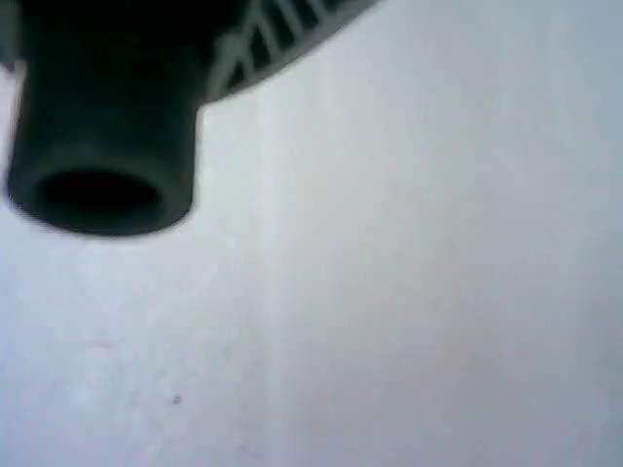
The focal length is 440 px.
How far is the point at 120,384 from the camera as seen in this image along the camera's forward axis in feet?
0.88

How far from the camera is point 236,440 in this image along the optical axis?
26.5cm

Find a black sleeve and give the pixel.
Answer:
(102, 131)

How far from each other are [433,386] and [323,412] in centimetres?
6.6

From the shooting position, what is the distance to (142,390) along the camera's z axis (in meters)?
0.27

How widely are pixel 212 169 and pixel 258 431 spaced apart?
15.9 centimetres

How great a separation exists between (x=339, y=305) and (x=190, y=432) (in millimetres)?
120

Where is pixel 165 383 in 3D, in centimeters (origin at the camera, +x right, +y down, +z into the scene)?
(-9.5, 9.1, 26.7)

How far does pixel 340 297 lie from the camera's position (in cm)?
25.6

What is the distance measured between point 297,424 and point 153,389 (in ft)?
0.29

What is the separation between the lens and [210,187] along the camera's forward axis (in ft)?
0.86

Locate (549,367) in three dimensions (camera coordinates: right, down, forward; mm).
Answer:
(128, 75, 249)

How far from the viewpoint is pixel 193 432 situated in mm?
267

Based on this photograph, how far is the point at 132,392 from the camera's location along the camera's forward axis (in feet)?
0.88

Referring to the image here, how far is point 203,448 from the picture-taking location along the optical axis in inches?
10.50
